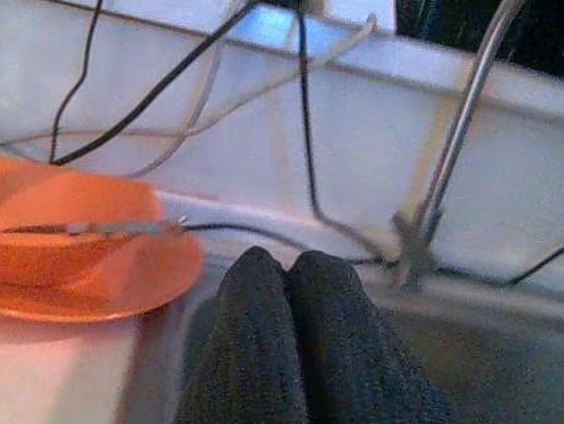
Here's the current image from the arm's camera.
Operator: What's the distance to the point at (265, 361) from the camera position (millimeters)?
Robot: Estimated at 64 mm.
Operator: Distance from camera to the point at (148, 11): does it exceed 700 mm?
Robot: No.
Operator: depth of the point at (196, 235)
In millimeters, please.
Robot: About 560 mm from the camera.
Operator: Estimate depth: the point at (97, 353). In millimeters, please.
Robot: The depth is 328 mm.
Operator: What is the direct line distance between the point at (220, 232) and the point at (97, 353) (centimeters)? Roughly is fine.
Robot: I get 26 cm.
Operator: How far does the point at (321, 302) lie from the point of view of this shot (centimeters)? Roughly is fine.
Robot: It's about 8 cm away.
